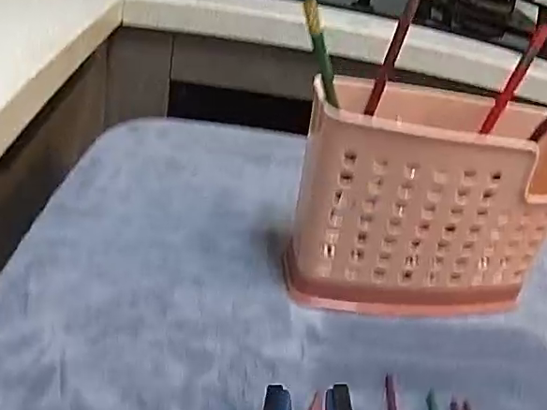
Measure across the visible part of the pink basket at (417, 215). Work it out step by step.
Physical size ≈ 16.0 cm
Opposite edges: (413, 314), (448, 91)
Size in pixels = √((448 - 413)² + (314 - 91)²) = 226 px
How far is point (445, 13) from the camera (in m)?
0.937
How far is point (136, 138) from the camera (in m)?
0.545
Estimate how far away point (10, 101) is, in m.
0.425
